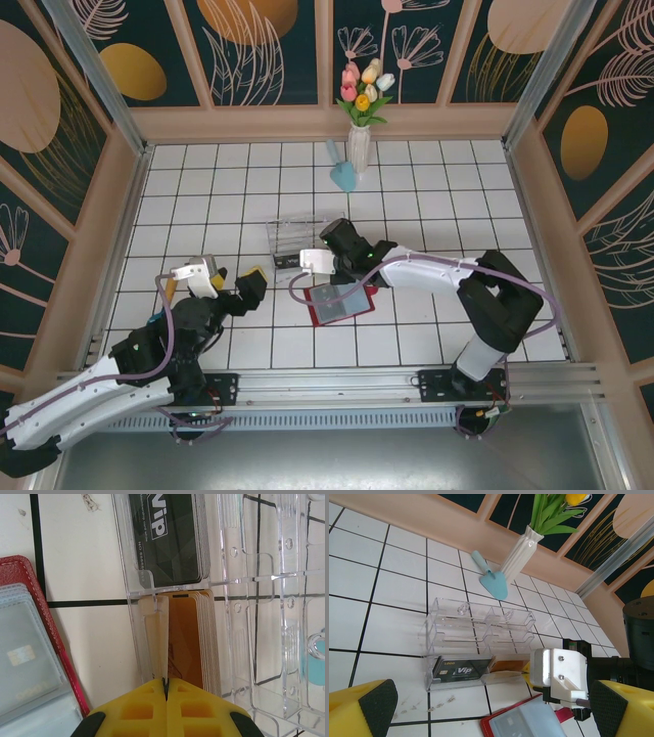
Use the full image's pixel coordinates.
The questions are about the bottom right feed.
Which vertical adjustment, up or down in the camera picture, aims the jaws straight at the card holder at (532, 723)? Down
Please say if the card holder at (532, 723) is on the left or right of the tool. Right
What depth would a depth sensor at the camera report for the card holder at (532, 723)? About 33.6 centimetres
